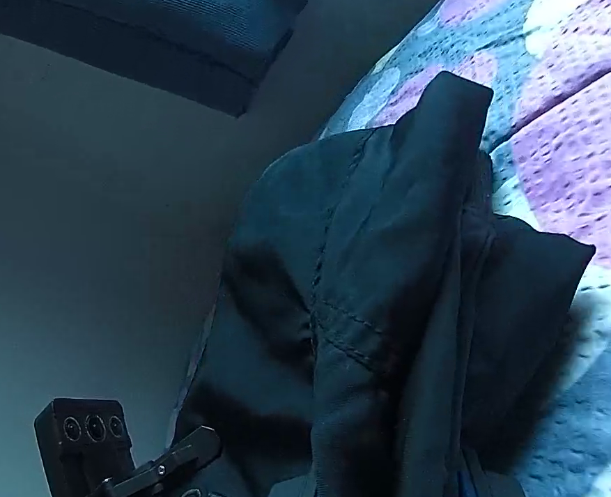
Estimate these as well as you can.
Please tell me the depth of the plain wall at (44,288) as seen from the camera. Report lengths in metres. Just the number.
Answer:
1.140
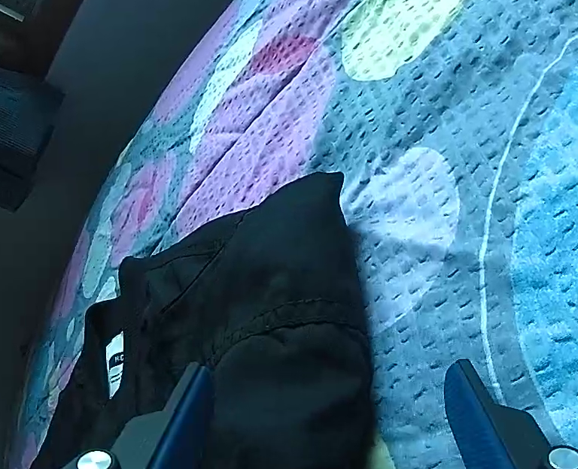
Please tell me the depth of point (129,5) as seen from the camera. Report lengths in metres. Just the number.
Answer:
0.662
